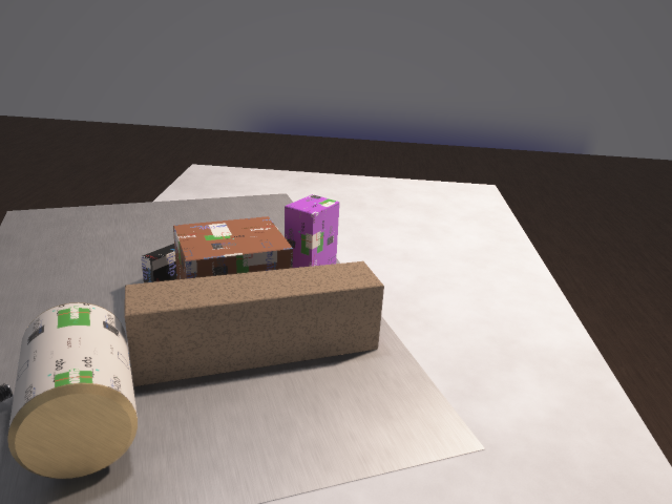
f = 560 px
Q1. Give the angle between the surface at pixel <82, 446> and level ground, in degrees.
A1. 90 deg.

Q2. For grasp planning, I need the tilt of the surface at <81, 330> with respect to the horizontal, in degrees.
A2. 13 deg.

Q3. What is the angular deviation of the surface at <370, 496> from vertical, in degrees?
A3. 90 deg.

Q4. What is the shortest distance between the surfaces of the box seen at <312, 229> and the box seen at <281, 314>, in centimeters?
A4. 6.7 cm.

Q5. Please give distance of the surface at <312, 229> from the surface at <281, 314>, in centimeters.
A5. 13.4 cm.

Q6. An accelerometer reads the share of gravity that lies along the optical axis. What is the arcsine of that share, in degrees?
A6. 25 deg.

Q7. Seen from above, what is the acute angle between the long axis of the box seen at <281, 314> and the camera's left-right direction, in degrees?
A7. 18 deg.

